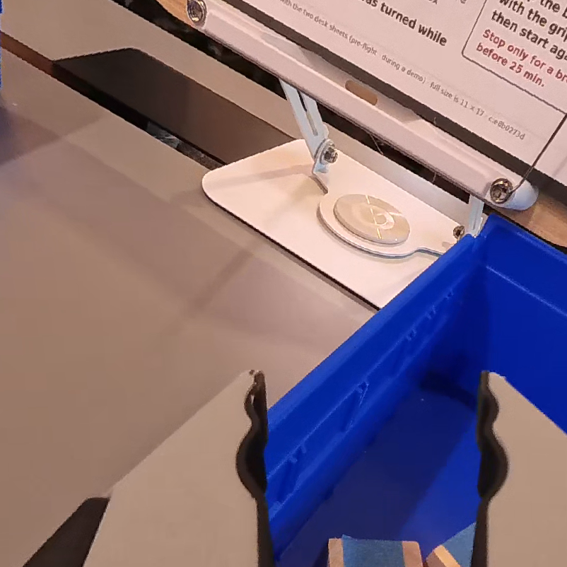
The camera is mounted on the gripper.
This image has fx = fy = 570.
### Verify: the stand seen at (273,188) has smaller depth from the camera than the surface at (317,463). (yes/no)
No.

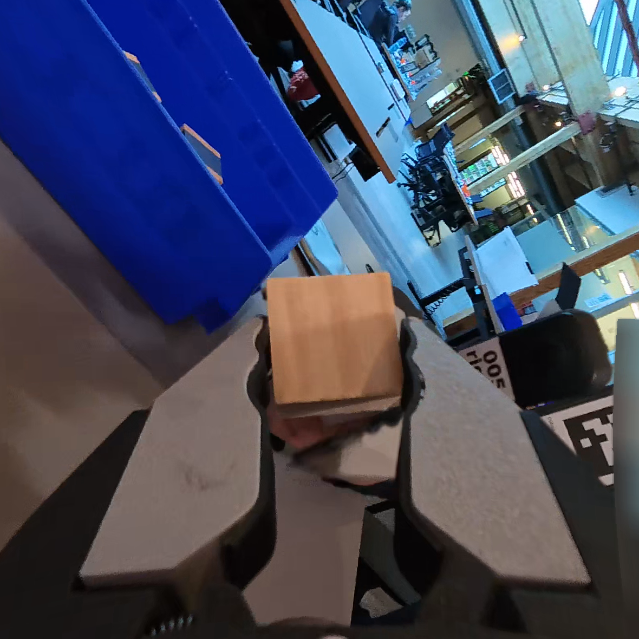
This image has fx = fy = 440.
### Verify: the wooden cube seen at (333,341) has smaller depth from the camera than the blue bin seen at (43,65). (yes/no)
Yes.

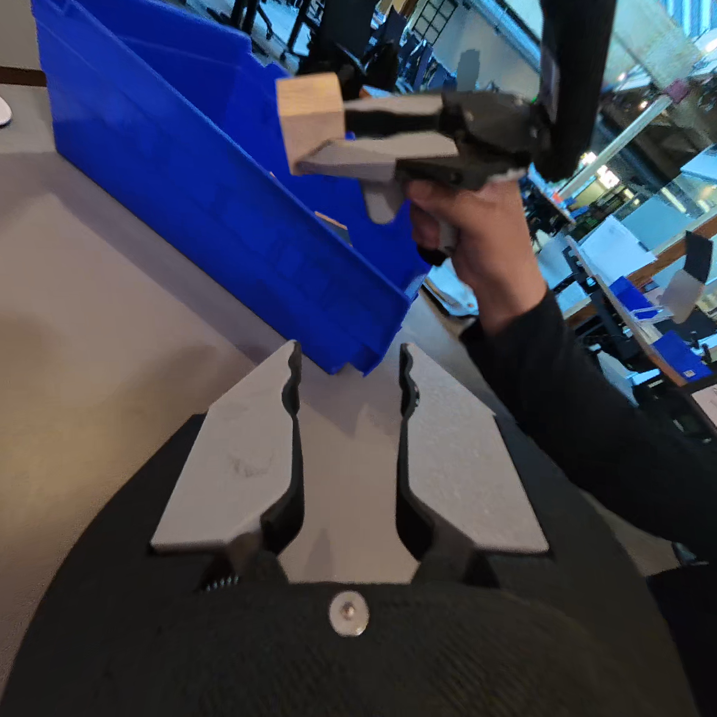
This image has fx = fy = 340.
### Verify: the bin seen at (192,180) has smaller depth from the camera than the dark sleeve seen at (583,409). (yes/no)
Yes.

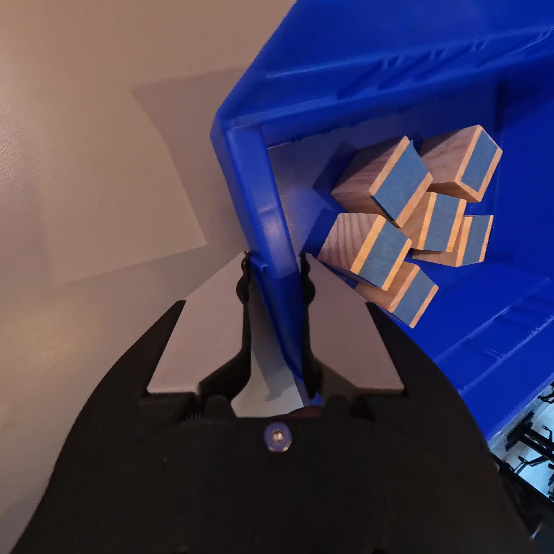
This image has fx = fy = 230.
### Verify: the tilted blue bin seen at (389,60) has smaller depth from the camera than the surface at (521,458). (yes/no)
Yes.

